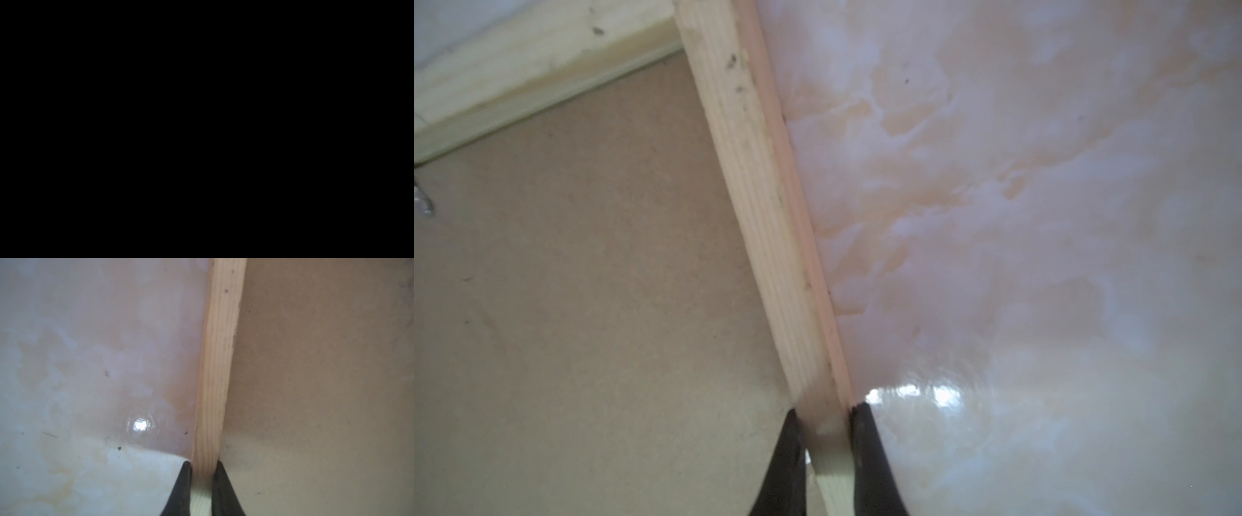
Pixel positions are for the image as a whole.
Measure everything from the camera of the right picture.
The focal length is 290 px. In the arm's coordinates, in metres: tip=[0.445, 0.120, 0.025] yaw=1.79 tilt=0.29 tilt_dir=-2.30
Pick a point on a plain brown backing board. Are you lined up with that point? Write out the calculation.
Plain brown backing board: at (570, 290)
Where the gripper would land: (822, 424)
Error right in the image ≈ -0.095 m
Error up in the image ≈ 0.035 m
Image right, in the arm's axes = (cos(yaw), sin(yaw)) = (cos(1.79), sin(1.79)) = (-0.217, 0.976)
Image up, in the arm's axes = (-sin(yaw), cos(yaw)) = (-0.976, -0.217)
Move = error right · image right + error up · image up = -0.095 · (-0.217, 0.976) + 0.035 · (-0.976, -0.217) = (-0.014, -0.100) m
New position = tip + move = (0.445, 0.120) + (-0.014, -0.100) = (0.431, 0.020) m
Length of the move = √((-0.014)² + (-0.100)²) = 0.101 m
Lined up (within 0.02 m)? 0.101 ≥ 0.02, so no
